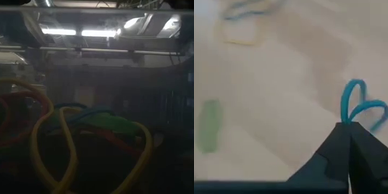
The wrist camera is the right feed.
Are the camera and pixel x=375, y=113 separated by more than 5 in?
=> yep
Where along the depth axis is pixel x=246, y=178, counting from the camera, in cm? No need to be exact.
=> 34 cm
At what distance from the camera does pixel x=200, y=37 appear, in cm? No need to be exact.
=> 41 cm
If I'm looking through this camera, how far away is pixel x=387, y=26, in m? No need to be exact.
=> 0.32 m
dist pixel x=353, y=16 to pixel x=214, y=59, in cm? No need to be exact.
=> 23 cm
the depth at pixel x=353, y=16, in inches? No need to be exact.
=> 13 in
